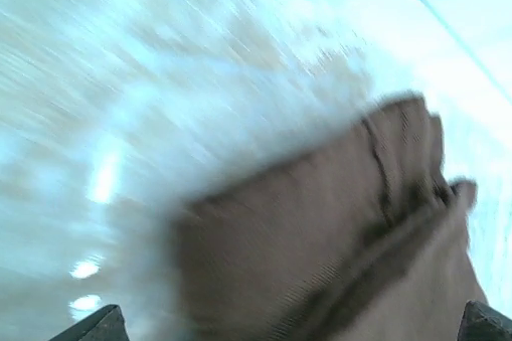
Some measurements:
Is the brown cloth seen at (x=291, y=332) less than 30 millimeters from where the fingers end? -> No
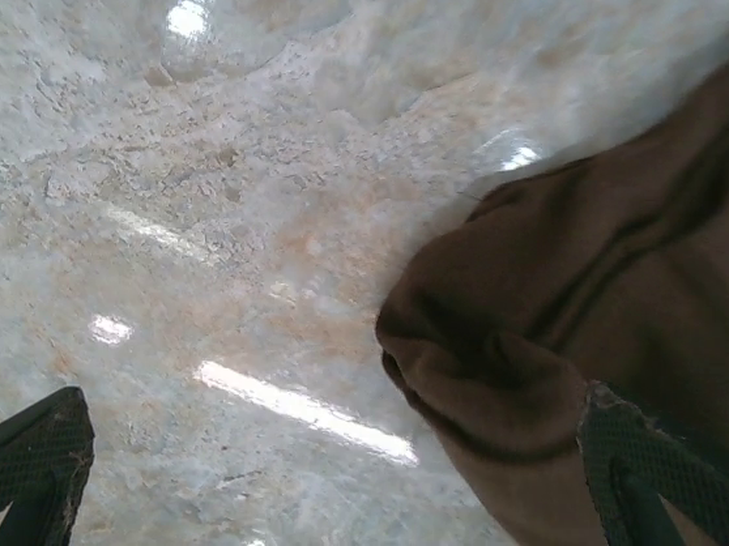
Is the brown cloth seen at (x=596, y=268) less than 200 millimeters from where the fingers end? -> Yes
